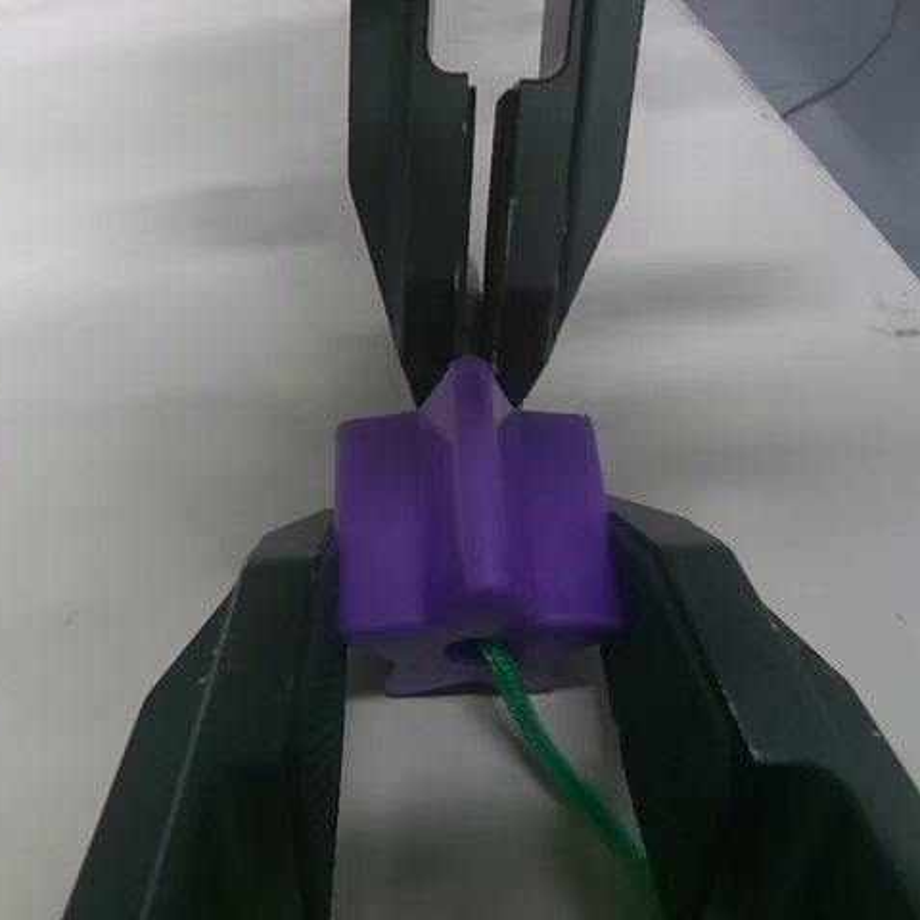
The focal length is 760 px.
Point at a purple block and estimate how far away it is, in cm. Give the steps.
Position in the image: (470, 497)
Edges: (338, 532), (606, 520)
Apparent span = √((606 − 338)² + (532 − 520)²) = 268 px
Real span ≈ 2.9 cm
Distance from the camera = focal length × real span / apparent span = 760 × 2.9 / 268 = 8.2 cm
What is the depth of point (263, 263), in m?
0.145
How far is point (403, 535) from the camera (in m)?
0.081
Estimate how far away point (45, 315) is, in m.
0.140
